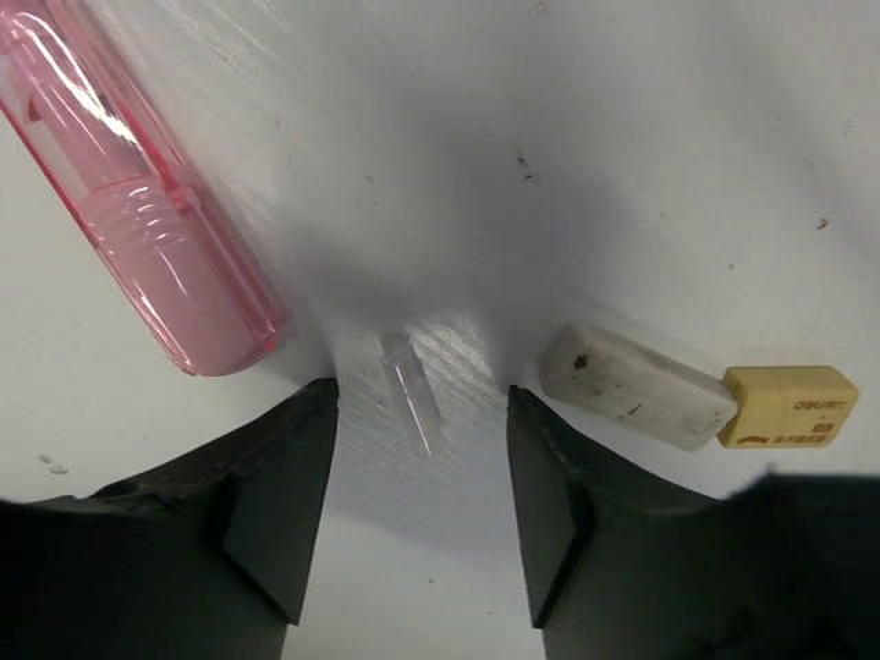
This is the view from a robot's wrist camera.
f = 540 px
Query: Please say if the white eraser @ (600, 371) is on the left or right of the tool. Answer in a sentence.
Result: The lateral correction needed for the white eraser @ (600, 371) is to the right.
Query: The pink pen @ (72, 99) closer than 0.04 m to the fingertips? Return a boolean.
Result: False
